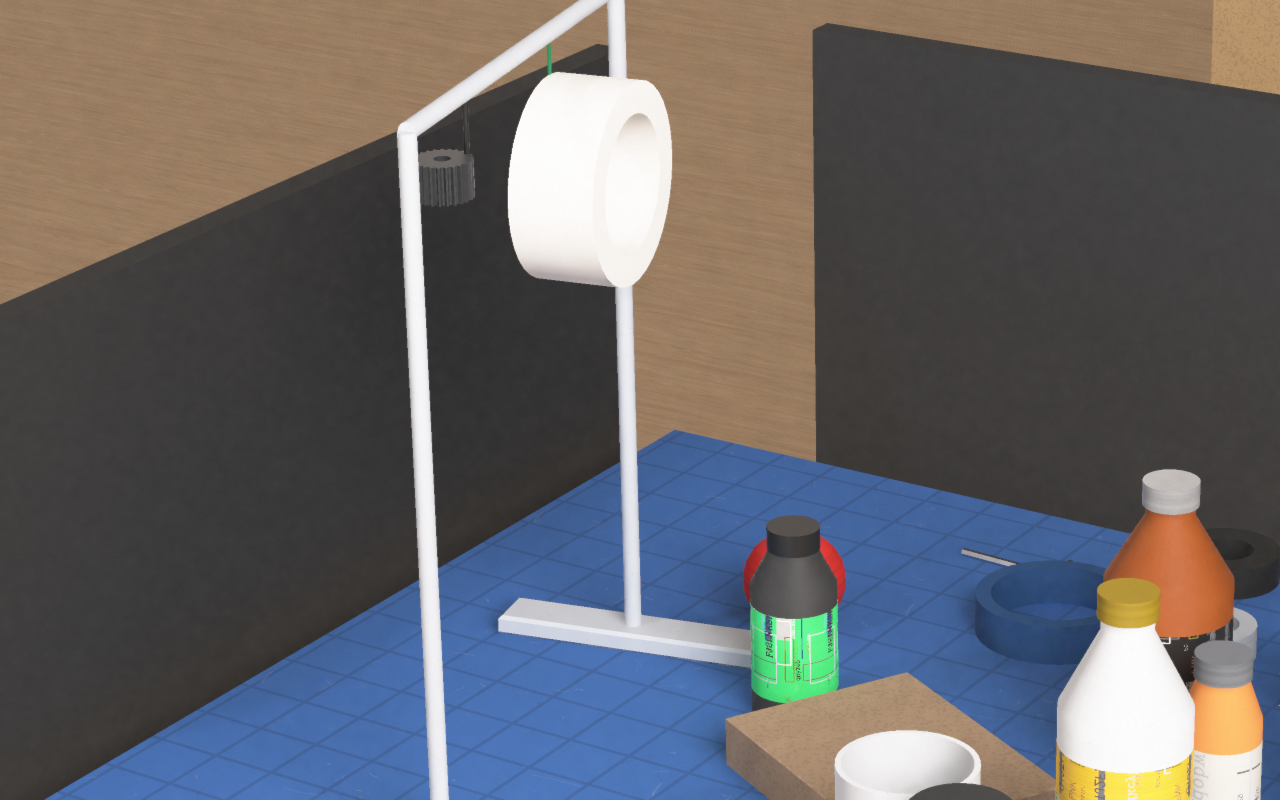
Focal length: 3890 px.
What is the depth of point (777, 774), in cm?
208.0
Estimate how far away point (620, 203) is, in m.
2.107
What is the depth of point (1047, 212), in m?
2.610
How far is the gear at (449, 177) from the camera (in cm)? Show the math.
Physical size ~ 2.8 cm
Opposite edges: (419, 179), (474, 176)
Apparent size = sqrt((474 - 419)**2 + (179 - 176)**2) = 55 px
Depth = focal length * physical size / apparent size = 3890 * 2.8 / 55 = 198.0 cm
